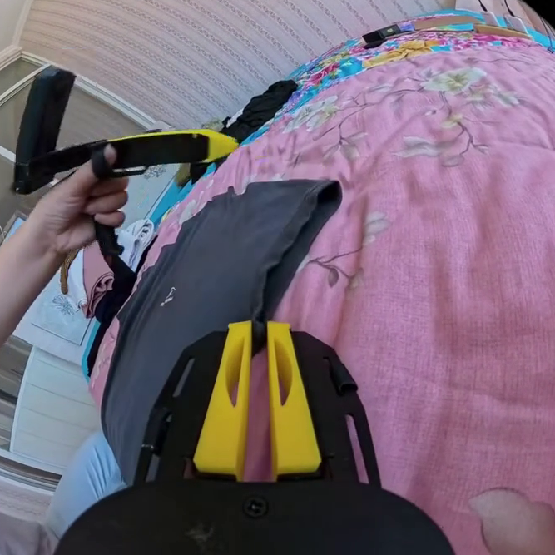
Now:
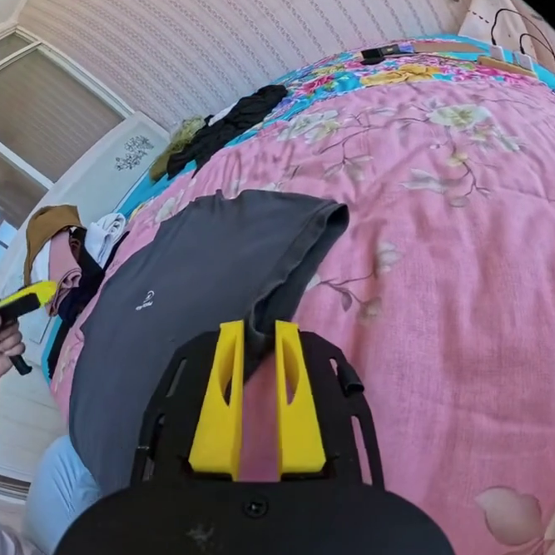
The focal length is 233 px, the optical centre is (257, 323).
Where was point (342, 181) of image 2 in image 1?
[338, 161]
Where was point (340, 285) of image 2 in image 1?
[328, 262]
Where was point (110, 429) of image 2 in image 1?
[133, 416]
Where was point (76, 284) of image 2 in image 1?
[109, 288]
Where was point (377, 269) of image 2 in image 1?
[363, 240]
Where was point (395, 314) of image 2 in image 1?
[379, 283]
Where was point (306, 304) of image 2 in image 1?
[296, 284]
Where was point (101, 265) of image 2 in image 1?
[132, 269]
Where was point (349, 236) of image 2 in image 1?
[343, 214]
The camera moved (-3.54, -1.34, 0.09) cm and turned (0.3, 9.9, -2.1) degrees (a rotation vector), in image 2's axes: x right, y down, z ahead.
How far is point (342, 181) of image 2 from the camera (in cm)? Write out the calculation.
In image 1: (338, 161)
Lens distortion: too large to triangulate
Estimated depth ≈ 20.8 cm
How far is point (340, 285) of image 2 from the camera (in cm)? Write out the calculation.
In image 1: (328, 262)
Lens distortion: small
Corrected for the turn = (328, 262) rotated by (-0.3, -9.9, 2.1) degrees = (288, 267)
Parallax in x = 288 - 340 = -52 px
Pixels from centre = 288 - 257 = 31 px
Depth = (focal length * move right - pixels from centre * move ahead) / parallax = (233 * (-3.54) - 31 * 0.09) / (-52) = (-824.82 - 2.79) / (-52) = -827.61 / (-52) = 15.9 cm
